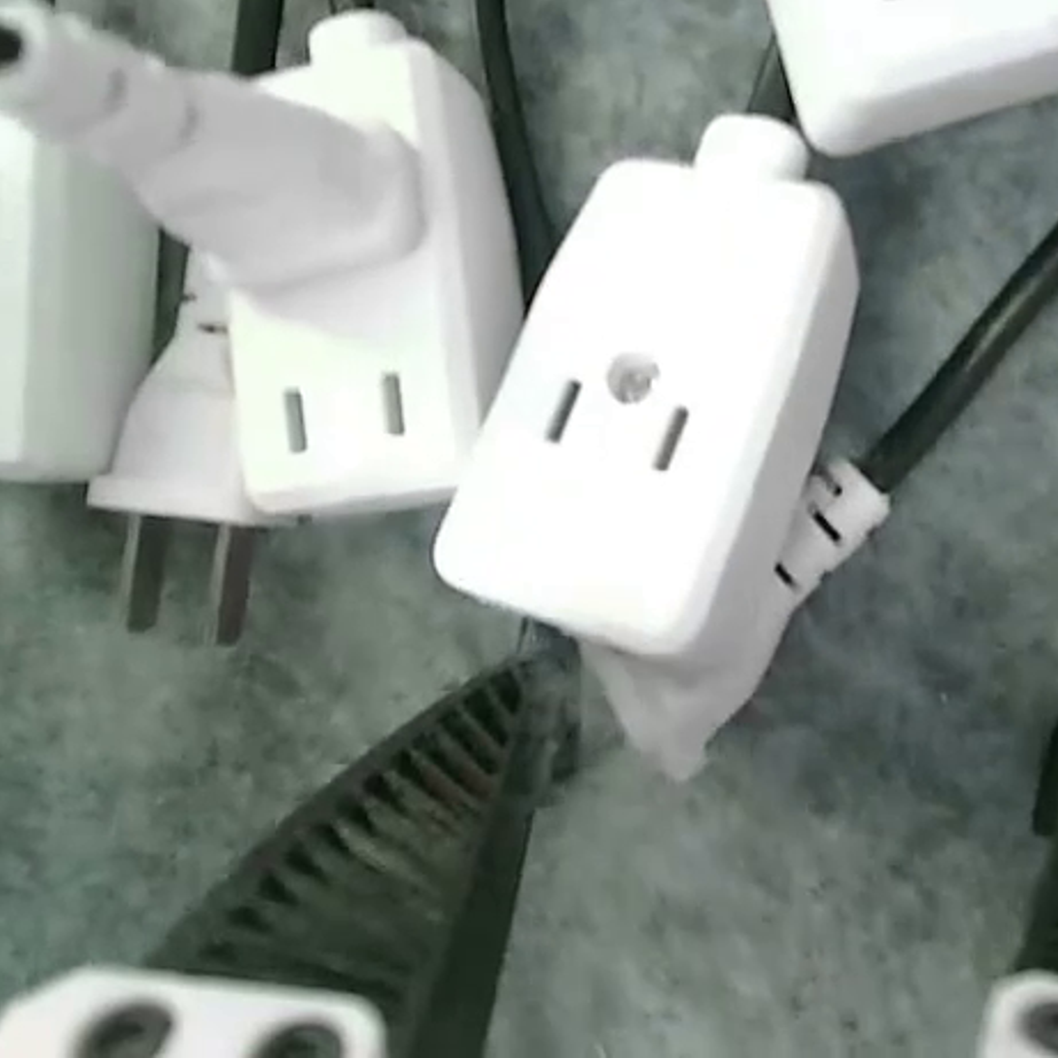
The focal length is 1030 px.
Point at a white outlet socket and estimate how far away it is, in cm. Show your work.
Position in the image: (657, 402)
Edge pixels: (571, 635), (782, 124)
Apparent size = sqrt((782 - 571)^2 + (635 - 124)^2) = 553 px
Physical size ≈ 5.6 cm
Depth = focal length * physical size / apparent size = 1030 * 5.6 / 553 = 10.4 cm
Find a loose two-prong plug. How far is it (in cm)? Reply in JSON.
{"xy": [166, 448], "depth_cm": 12.6}
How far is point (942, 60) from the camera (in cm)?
9.5
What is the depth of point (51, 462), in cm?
12.4
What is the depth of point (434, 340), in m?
0.107
